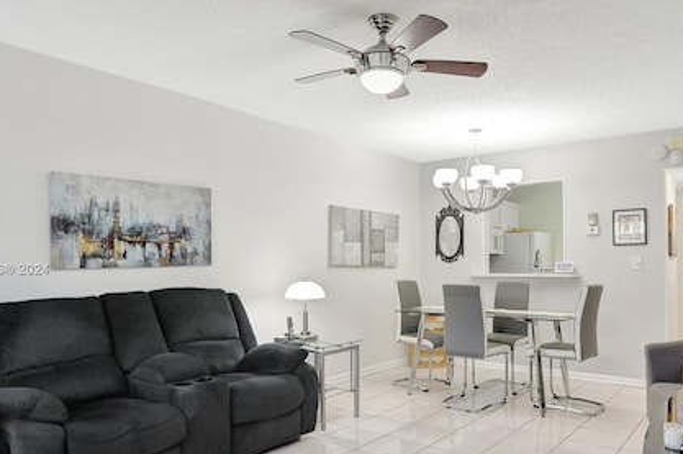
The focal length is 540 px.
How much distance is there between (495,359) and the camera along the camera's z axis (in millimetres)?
6247

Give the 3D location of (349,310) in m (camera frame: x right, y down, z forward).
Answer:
(0.09, 0.90, 5.73)

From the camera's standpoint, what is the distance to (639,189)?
531 centimetres

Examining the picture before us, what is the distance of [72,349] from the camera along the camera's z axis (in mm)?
3172

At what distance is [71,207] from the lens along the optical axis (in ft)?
11.9

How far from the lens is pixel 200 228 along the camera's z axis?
4.35m

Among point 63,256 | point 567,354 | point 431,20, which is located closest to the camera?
point 431,20

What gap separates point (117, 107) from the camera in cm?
393

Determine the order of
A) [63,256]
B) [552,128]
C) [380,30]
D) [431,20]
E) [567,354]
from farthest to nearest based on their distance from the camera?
[552,128] → [567,354] → [63,256] → [380,30] → [431,20]

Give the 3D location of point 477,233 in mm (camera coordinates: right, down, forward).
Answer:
(1649, 87, 6490)

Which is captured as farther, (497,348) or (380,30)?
(497,348)

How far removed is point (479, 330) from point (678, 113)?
256 centimetres

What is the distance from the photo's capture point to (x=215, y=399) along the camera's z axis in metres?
3.13

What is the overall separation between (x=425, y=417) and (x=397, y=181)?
3146 mm

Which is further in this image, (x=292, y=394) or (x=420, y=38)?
(x=292, y=394)

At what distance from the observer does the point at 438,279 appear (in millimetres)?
6724

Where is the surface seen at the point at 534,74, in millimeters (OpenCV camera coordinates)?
(1340, -1044, 3781)

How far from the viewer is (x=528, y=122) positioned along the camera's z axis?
4988mm

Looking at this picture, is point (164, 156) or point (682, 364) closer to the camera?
point (682, 364)

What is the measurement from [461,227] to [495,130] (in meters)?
1.58

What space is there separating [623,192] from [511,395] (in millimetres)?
2359

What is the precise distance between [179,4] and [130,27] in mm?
437

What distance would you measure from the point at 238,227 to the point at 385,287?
2.25 metres
